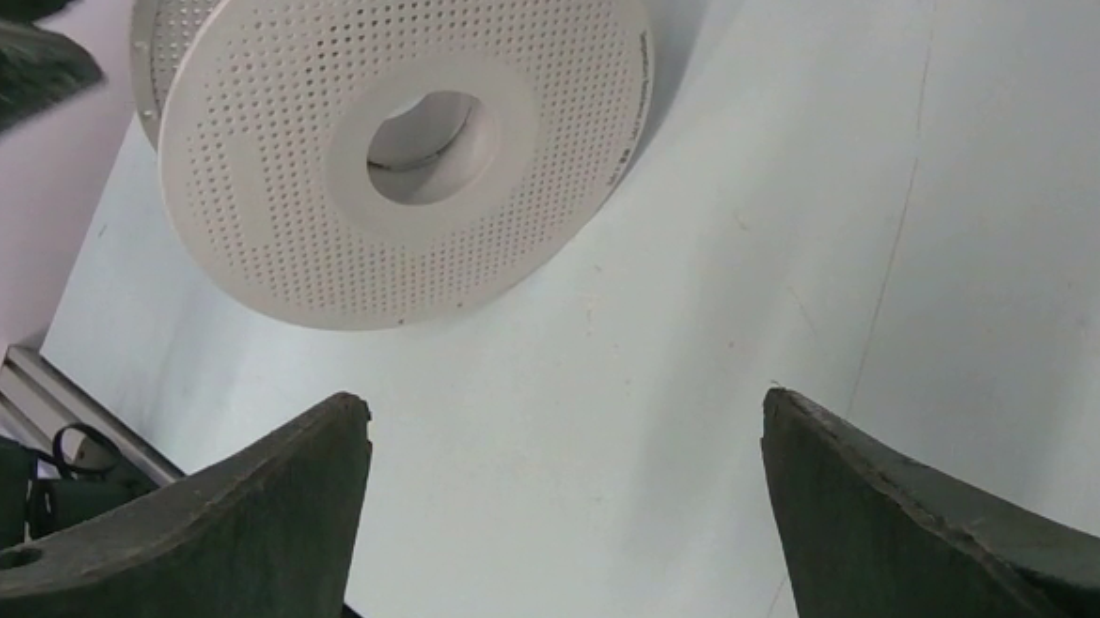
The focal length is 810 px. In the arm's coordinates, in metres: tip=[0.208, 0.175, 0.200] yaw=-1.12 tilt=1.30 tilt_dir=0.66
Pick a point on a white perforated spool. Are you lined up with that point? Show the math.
White perforated spool: at (403, 143)
Going straight down, the gripper lands at: (861, 504)
Error right in the image ≈ -0.130 m
Error up in the image ≈ 0.138 m
Image right, in the arm's axes = (cos(yaw), sin(yaw)) = (cos(-1.12), sin(-1.12)) = (0.436, -0.900)
Image up, in the arm's axes = (-sin(yaw), cos(yaw)) = (0.900, 0.436)
Move = error right × image right + error up × image up = -0.130 × (0.436, -0.900) + 0.138 × (0.900, 0.436) = (0.068, 0.177) m
New position = tip + move = (0.208, 0.175) + (0.068, 0.177) = (0.276, 0.352) m
Length of the move = √(0.068² + 0.177²) = 0.190 m
Lined up (within 0.02 m)? 0.190 ≥ 0.02, so no
